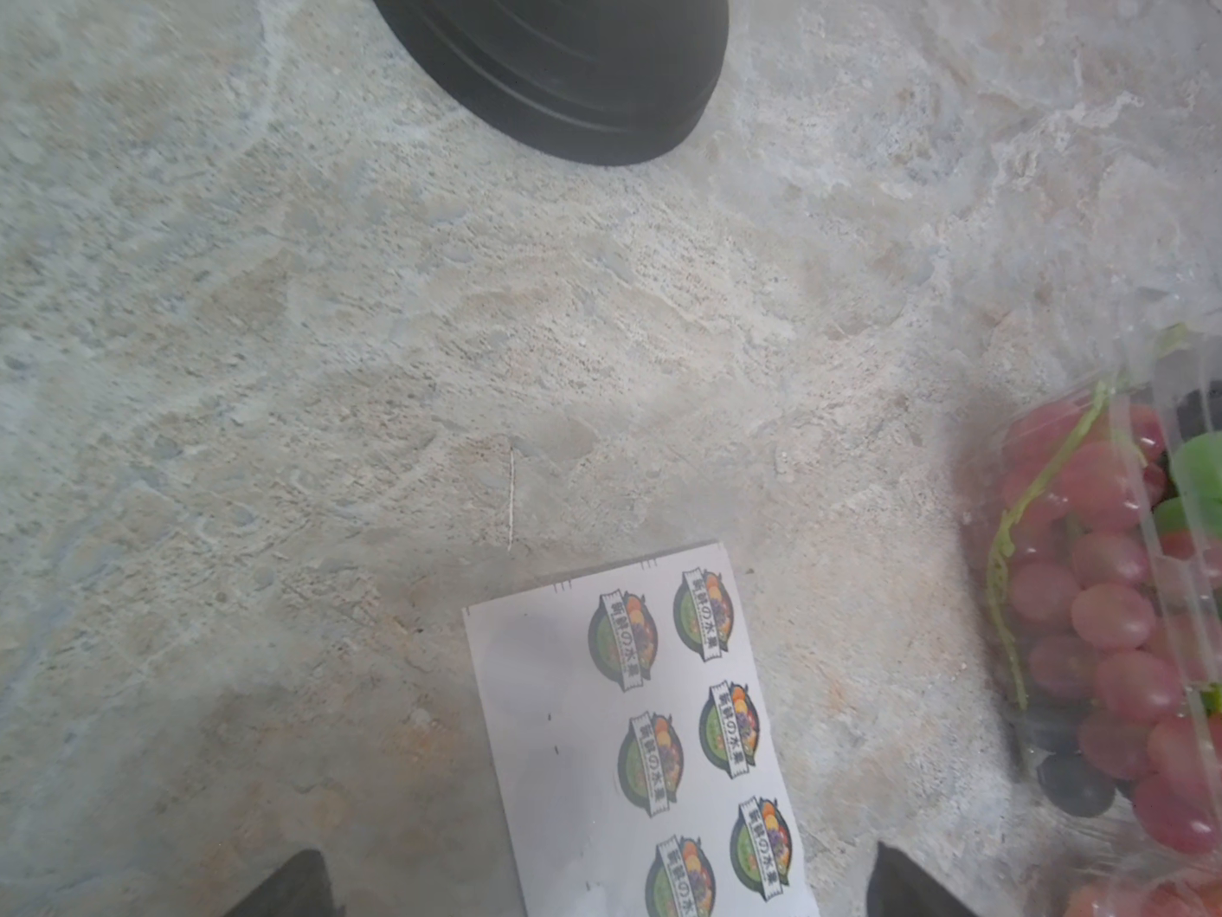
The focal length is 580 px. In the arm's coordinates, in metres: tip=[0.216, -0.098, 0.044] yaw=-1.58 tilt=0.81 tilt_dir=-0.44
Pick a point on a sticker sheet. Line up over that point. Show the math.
Sticker sheet: at (651, 782)
Where the gripper would land: (536, 822)
Gap right in the picture: about 0.028 m
Gap up in the picture: about 0.006 m
Picture right, in the arm's axes = (cos(yaw), sin(yaw)) = (cos(-1.58), sin(-1.58)) = (-0.009, -1.000)
Picture up, in the arm's axes = (-sin(yaw), cos(yaw)) = (1.000, -0.009)
Move = gap right * picture right + gap up * picture up = 0.028 * (-0.009, -1.000) + 0.006 * (1.000, -0.009) = (0.006, -0.028) m
New position = tip + move = (0.216, -0.098) + (0.006, -0.028) = (0.222, -0.126) m
Distance to move = sqrt(0.006^2 + (-0.028)^2) = 0.029 m
Lined up before the move (within 0.02 m)? 0.029 >= 0.02, so no
